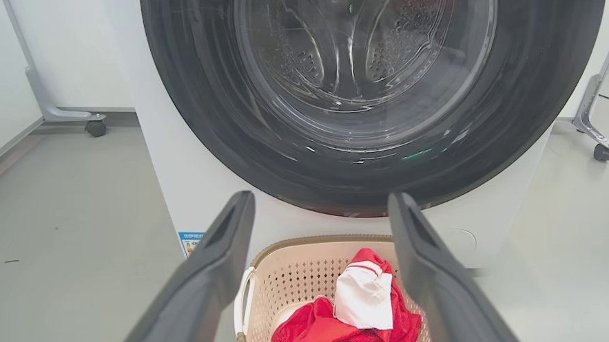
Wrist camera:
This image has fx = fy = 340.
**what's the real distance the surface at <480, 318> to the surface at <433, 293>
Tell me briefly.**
It comes to 1.1 centimeters.

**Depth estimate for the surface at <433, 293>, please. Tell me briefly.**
Roughly 7.1 centimeters from the viewpoint.

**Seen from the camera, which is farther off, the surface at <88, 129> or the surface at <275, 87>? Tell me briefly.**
It's the surface at <88, 129>.

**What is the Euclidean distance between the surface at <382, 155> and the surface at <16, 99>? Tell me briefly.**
About 109.1 centimeters apart.

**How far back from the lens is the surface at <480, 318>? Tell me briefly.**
Looks like 6.1 centimeters.

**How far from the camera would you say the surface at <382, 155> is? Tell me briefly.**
About 45.0 centimeters from the camera.

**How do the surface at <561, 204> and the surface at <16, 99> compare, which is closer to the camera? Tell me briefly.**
That's the surface at <561, 204>.

